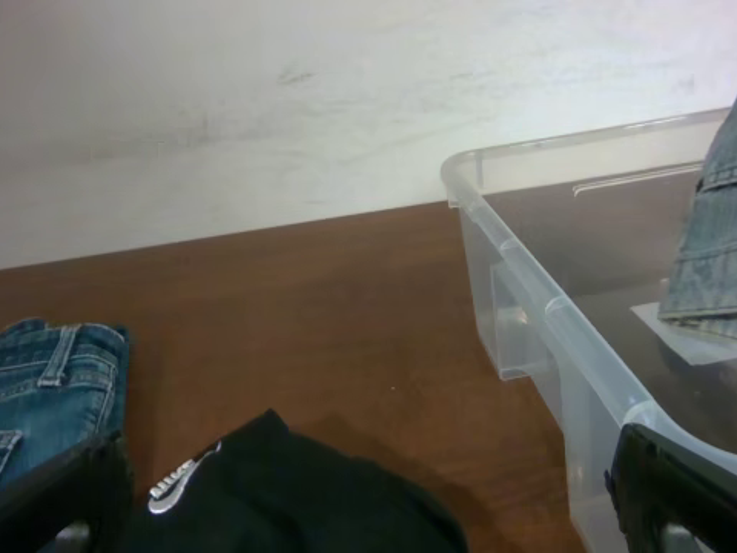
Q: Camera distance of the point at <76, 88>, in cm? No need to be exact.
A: Its depth is about 56 centimetres.
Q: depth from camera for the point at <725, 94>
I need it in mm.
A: It's 583 millimetres away.
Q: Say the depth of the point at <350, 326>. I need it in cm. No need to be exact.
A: It's 43 centimetres away.
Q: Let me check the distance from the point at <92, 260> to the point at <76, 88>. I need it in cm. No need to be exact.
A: It's about 21 centimetres.
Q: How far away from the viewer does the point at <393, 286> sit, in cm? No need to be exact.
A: It's roughly 47 centimetres from the lens.
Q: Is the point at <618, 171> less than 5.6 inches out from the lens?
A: Nope
